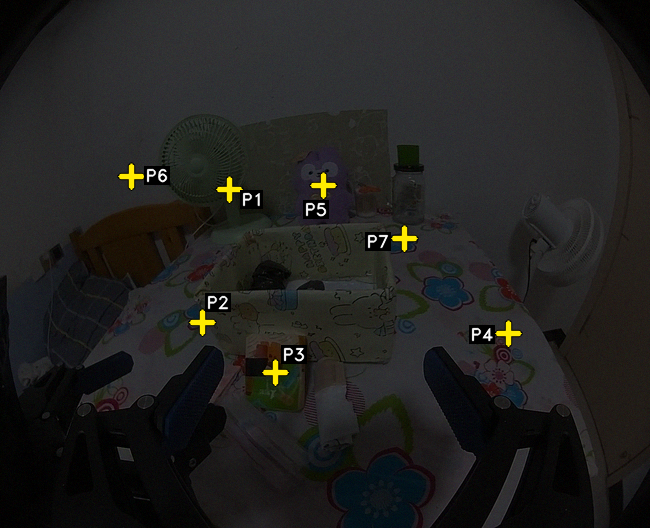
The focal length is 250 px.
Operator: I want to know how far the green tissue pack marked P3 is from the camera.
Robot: About 21.4 cm
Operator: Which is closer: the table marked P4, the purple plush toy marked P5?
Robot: The table
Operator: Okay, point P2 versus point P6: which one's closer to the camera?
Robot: Point P2
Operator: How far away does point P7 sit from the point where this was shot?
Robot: About 49.9 cm
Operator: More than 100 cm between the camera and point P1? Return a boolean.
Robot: False
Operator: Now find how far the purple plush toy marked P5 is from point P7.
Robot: About 22.3 cm
